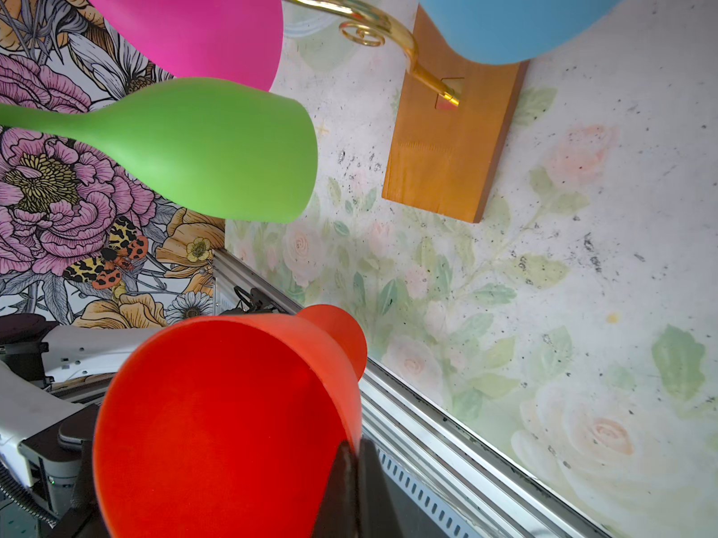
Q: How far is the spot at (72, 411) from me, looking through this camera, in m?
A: Depth: 0.284 m.
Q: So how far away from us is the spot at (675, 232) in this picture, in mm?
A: I'd estimate 222 mm.
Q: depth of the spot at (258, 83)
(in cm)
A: 23.2 cm from the camera.
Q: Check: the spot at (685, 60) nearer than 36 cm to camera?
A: Yes
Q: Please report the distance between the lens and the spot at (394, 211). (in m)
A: Roughly 0.388 m.
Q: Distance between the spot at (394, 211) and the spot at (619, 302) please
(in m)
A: I'd say 0.238 m.
